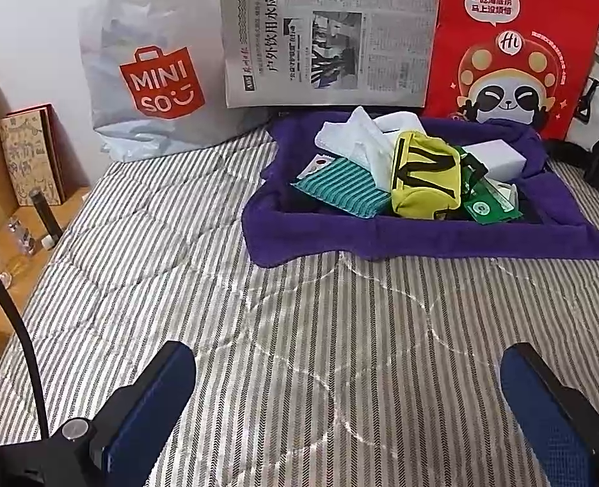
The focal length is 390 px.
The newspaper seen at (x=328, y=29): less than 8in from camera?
No.
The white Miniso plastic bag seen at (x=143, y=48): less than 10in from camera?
No.
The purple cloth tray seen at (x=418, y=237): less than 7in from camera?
No.
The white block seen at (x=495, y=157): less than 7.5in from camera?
No.
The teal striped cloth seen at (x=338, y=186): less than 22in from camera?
Yes.
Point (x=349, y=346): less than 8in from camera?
No.
